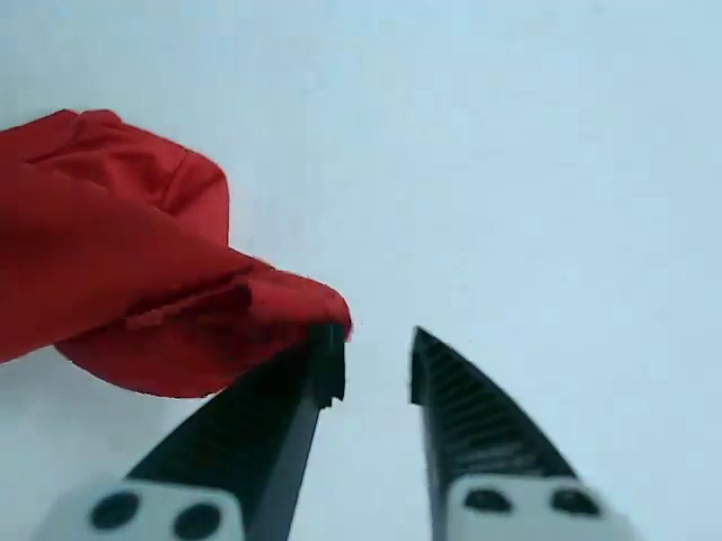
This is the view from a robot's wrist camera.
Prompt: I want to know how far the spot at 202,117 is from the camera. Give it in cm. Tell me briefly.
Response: Around 27.9 centimeters.

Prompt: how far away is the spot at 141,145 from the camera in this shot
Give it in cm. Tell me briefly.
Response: Estimated at 24.6 centimeters.

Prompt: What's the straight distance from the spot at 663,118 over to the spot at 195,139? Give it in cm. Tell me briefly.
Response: Straight line: 29.1 centimeters.

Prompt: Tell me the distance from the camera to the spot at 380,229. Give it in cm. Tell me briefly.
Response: About 29.8 centimeters from the camera.

